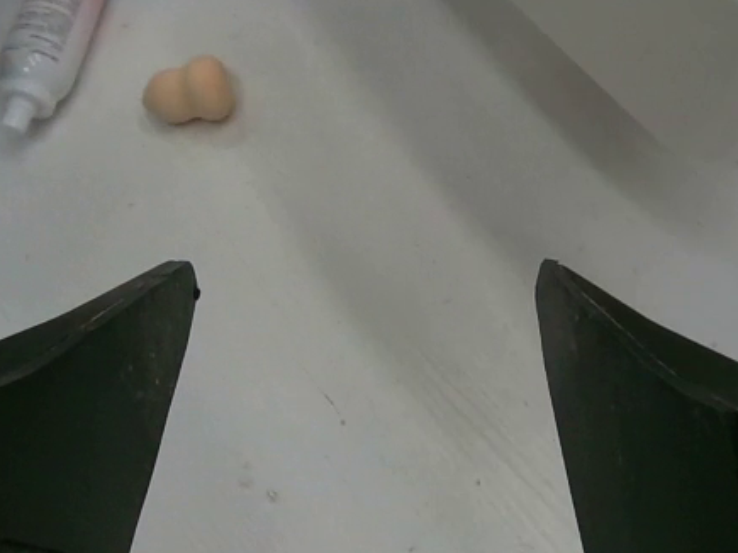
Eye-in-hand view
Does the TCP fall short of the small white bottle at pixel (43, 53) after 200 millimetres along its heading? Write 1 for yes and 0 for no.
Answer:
1
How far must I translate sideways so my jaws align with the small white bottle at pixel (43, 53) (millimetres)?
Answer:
left by 214 millimetres
